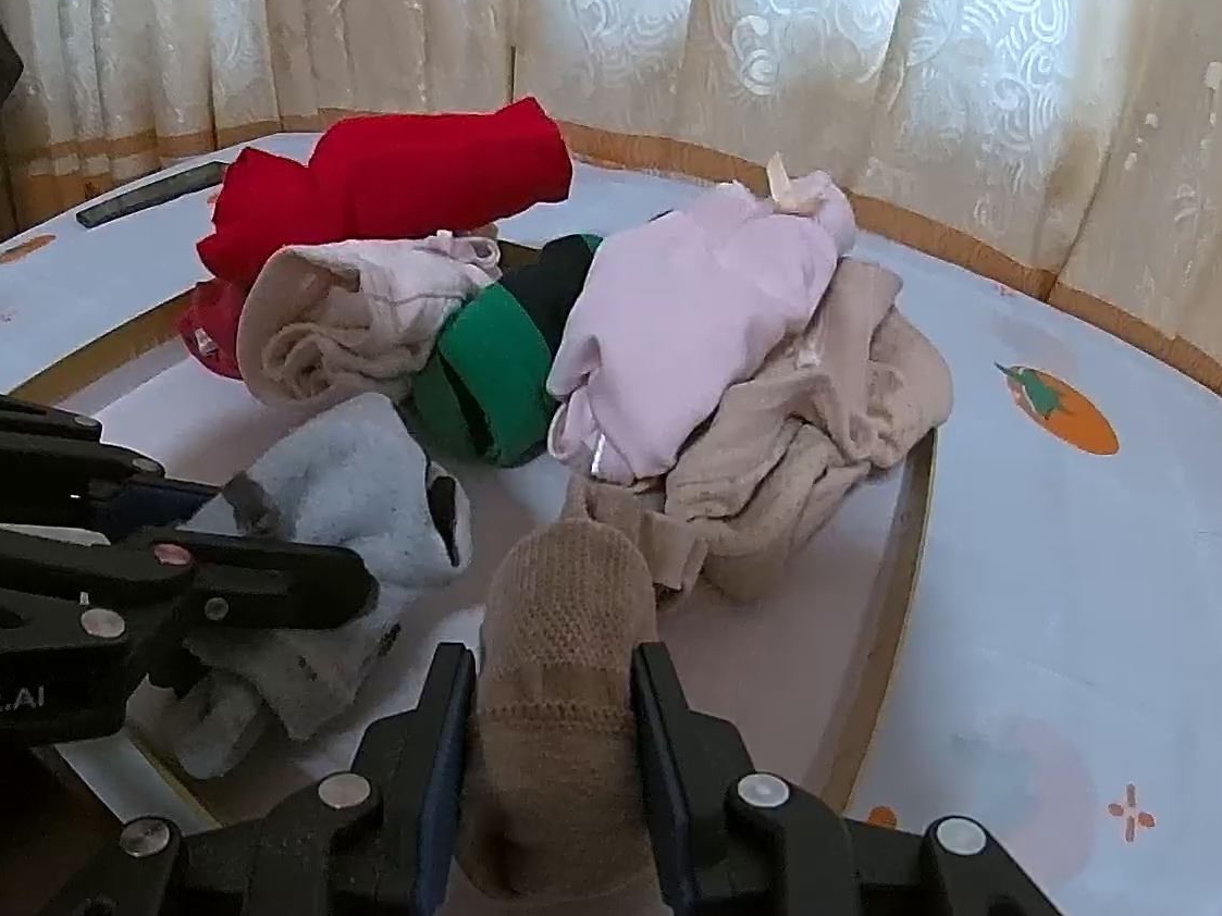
Q1. The location of the beige knitted garment at <552, 824>: how do I move the grey garment at <347, 480> there, using the camera's left/right, up/down and forward/back?
A1. 42 mm to the right / 51 mm down / 46 mm back

Q2. With the gripper camera view in mind, would the beige knitted garment at <552, 824> be wider than 60 mm?
A2. Nope

